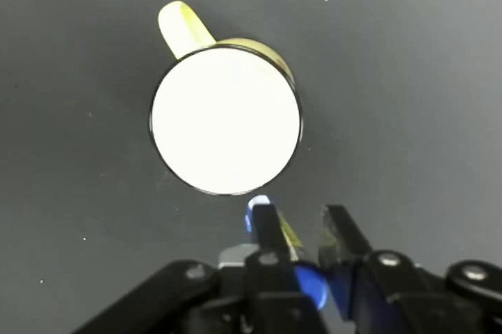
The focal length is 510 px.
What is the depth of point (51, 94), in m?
0.41
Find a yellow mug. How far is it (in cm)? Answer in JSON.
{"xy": [224, 112], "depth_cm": 30.7}
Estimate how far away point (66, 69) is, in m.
0.41
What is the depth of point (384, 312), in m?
0.11
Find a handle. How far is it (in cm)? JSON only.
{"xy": [188, 36], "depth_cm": 30.7}
